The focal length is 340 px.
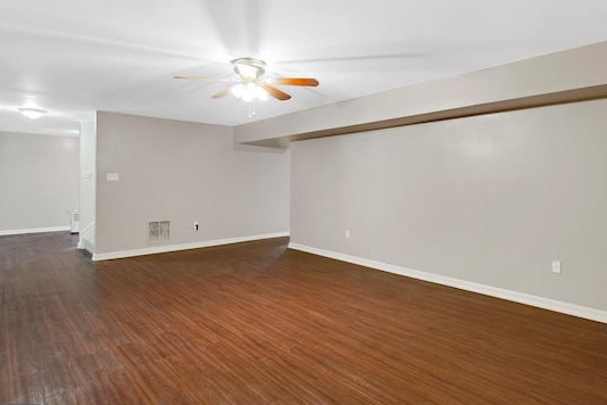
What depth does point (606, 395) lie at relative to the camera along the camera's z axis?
210 cm

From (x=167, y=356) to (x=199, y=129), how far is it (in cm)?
515

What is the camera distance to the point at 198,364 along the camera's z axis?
104 inches

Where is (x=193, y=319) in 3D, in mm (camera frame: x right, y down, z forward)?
(-1066, 1138, 3510)

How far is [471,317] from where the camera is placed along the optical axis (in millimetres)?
3370

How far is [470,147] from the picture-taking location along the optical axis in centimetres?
413

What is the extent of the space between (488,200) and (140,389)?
12.7 ft

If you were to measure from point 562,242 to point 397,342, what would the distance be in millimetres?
2126

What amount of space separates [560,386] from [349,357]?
1412 millimetres

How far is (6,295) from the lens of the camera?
14.1ft

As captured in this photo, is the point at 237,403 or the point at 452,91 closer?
the point at 237,403

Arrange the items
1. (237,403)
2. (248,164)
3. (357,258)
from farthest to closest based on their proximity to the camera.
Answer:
(248,164) > (357,258) > (237,403)

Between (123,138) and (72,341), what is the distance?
410 cm

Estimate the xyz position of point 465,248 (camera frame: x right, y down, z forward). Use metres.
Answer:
(2.05, 0.58, 4.24)

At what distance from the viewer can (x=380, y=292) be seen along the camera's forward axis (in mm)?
4201

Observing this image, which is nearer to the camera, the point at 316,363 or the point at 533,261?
the point at 316,363

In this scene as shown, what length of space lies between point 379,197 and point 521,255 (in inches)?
81.9

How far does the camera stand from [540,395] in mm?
2125

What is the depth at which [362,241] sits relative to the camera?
18.3ft

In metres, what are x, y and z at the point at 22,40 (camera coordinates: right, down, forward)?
(-2.34, -1.36, 2.97)

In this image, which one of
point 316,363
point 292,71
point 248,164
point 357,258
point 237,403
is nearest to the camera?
point 237,403

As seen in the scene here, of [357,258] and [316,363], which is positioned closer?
[316,363]

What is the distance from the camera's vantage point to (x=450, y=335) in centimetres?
301
